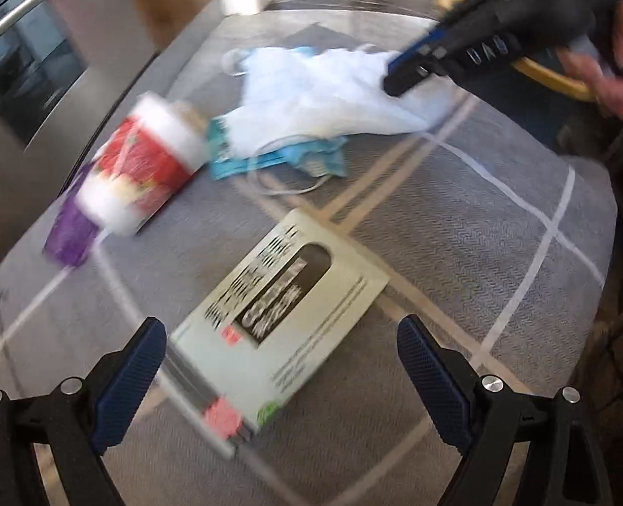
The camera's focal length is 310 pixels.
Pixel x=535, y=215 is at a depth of 0.19 m.
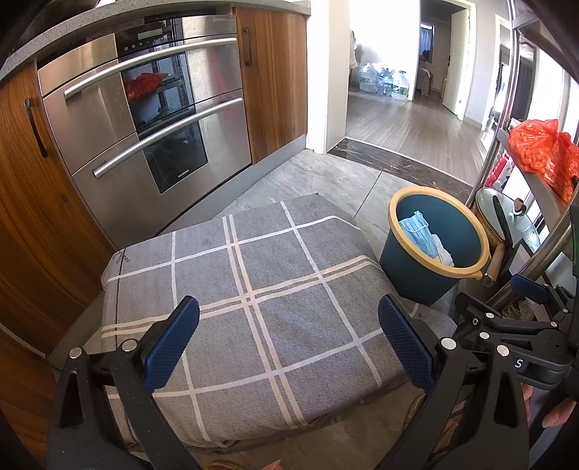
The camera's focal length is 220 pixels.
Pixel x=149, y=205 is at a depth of 0.55 m.
